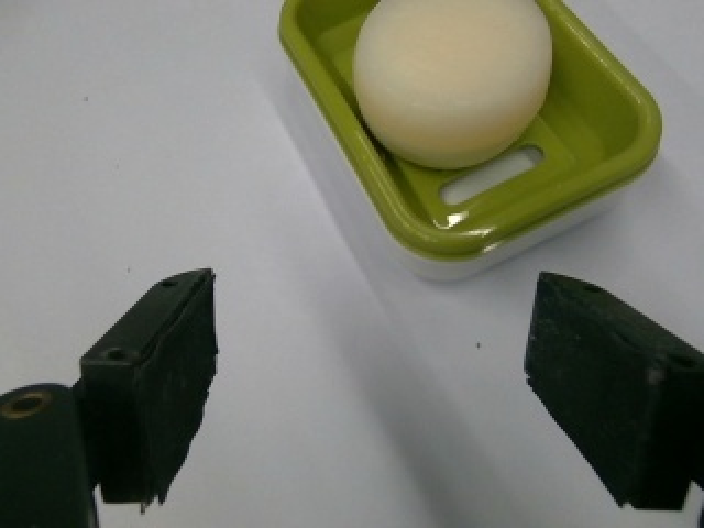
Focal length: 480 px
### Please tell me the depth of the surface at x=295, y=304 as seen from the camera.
Approx. 177mm

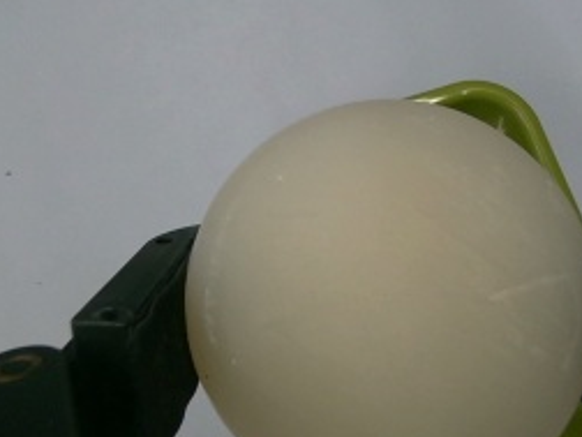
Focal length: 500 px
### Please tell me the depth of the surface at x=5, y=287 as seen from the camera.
Approx. 193mm

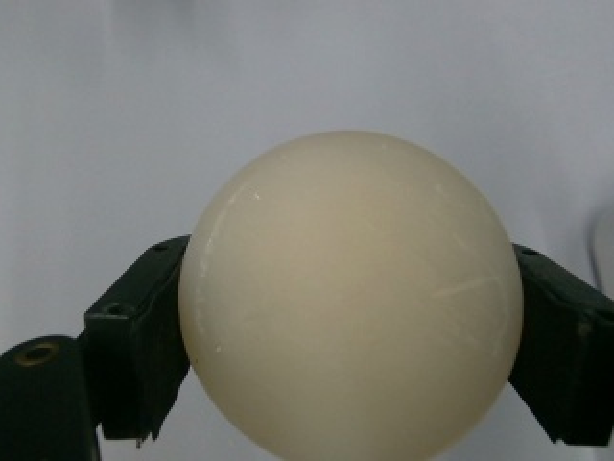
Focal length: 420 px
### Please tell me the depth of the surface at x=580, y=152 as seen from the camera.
Approx. 192mm

